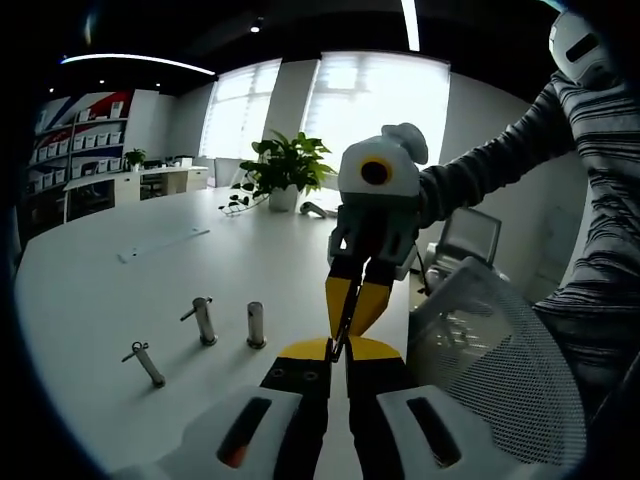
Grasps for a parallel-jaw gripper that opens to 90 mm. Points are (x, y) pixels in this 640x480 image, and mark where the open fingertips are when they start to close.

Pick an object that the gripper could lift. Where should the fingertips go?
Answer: [[232, 325], [278, 323]]

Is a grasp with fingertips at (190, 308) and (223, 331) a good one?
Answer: Yes

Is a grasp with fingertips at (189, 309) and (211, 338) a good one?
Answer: Yes

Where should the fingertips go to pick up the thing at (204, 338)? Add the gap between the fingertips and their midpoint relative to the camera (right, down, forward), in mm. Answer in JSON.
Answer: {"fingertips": [[188, 341], [213, 300]], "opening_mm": 83, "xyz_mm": [-166, 94, 216]}

